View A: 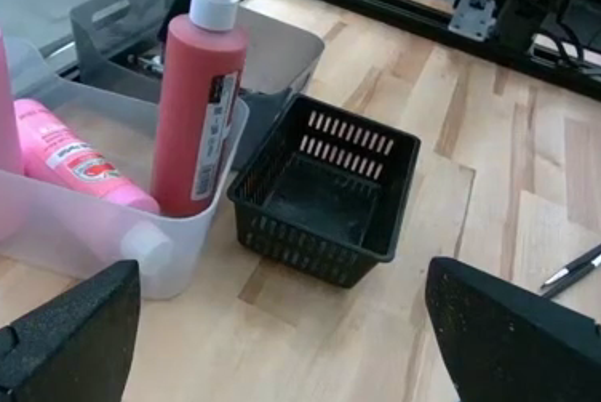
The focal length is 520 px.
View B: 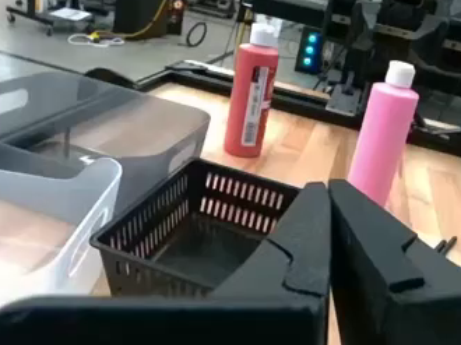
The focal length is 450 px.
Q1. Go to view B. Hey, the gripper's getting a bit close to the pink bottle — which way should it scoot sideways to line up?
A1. Right.

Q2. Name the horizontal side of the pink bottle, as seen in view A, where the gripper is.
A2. Right.

